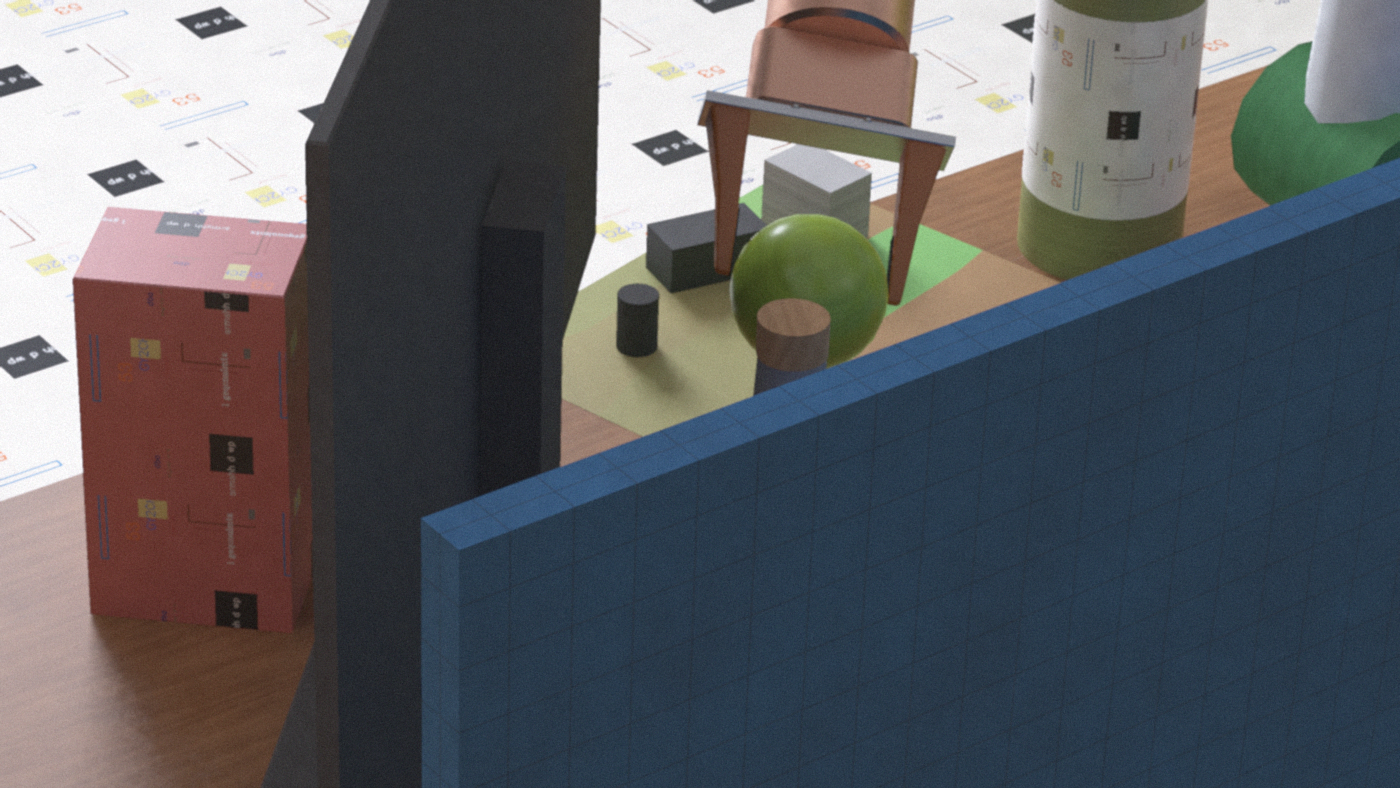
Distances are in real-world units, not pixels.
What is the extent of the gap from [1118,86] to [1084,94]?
0.02 m

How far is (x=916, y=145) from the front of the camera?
75.27 inches

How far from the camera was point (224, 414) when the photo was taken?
1854 millimetres

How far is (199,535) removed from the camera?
1890 mm

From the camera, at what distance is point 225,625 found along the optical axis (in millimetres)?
1914

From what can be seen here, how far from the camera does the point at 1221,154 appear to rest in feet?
7.65

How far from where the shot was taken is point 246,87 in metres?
4.30

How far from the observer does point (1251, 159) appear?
6.627 ft

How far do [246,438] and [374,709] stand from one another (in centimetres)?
34.4

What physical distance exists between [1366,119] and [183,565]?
1.934 ft

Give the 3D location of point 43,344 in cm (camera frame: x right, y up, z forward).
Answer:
(-60.6, 4.6, 386.4)

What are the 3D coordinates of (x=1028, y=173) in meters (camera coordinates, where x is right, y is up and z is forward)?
(0.173, 0.116, 2.205)

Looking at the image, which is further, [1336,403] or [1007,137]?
[1007,137]

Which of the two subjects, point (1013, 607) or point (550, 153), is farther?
point (550, 153)

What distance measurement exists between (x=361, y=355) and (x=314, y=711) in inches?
17.23

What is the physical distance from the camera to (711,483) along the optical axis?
1.26m

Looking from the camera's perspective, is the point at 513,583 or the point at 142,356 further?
the point at 142,356
